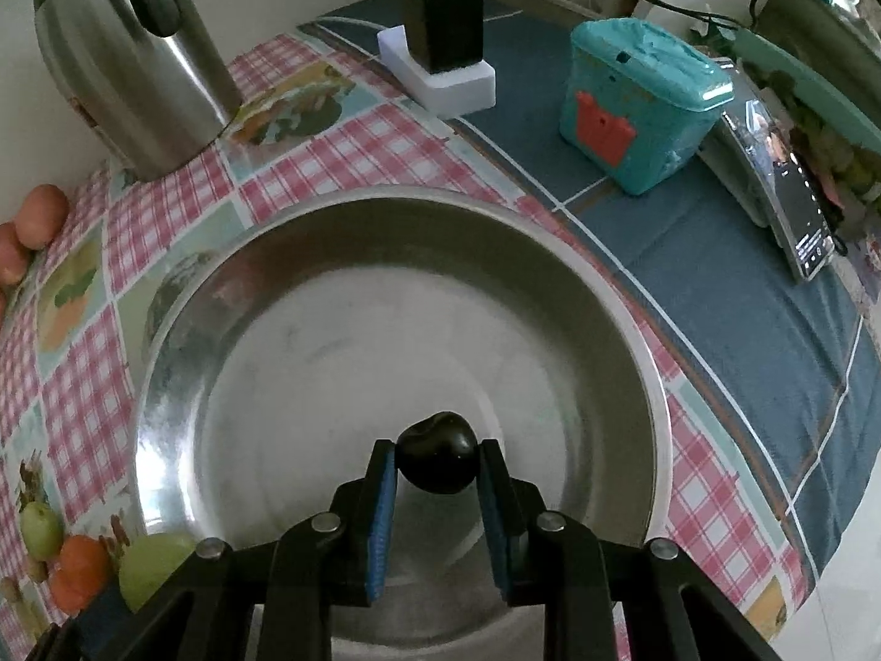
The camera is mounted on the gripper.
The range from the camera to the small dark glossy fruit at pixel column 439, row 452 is 0.11 metres.
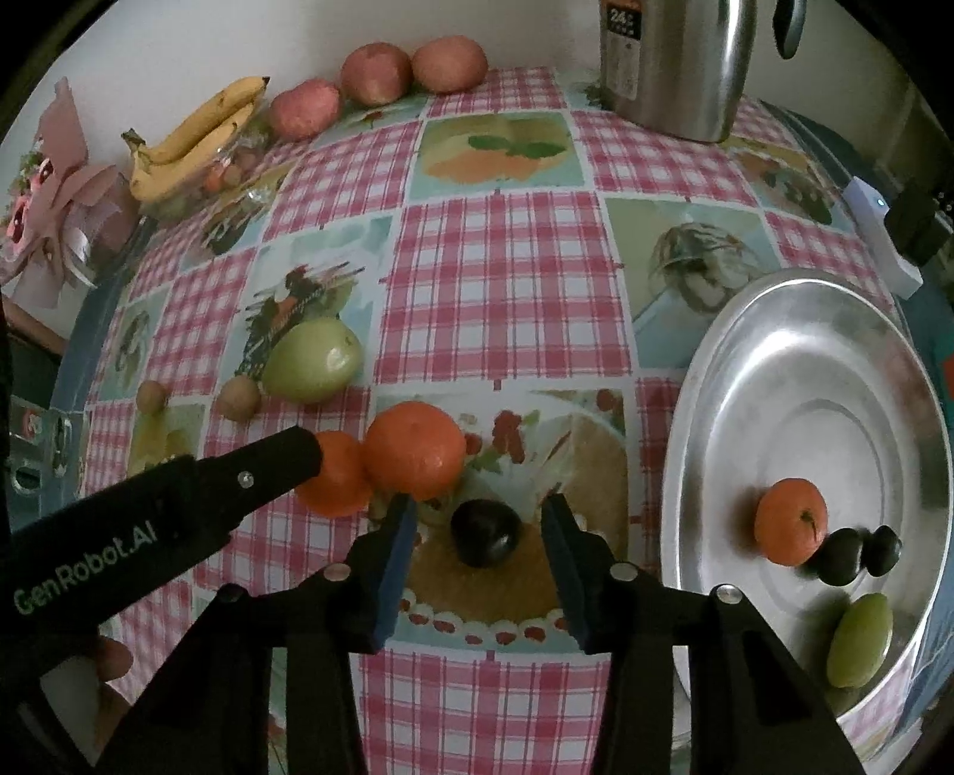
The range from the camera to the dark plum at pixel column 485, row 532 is 0.13 metres.
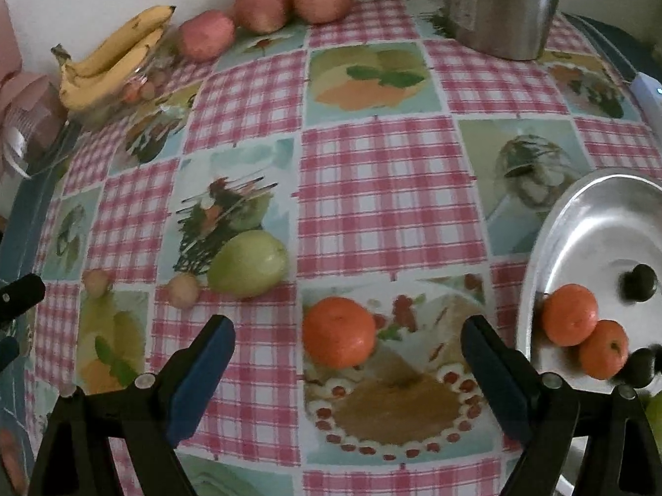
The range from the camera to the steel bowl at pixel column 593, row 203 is 0.15 metres.
